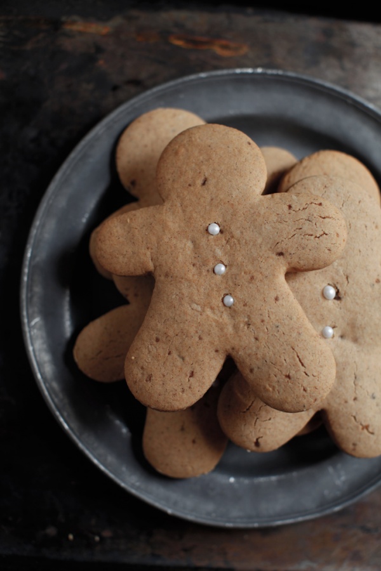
**Looking at the cookie head @ (x=211, y=167), how wide is it in mm?**
Approx. 42 mm

**Give me the width of the cookie arm @ (x=305, y=231), please. I need it in mm.**
Approx. 27 mm

**Does the golden brown cookie @ (x=231, y=287) stretch wider than 60 mm? (yes/no)**
Yes

**camera to the golden brown cookie @ (x=231, y=287) distance pls
I need it in mm.**
Approx. 286 mm

**The cookie arm @ (x=305, y=231) is how far from the cookie leg @ (x=256, y=418) in mm?**
Approx. 81 mm

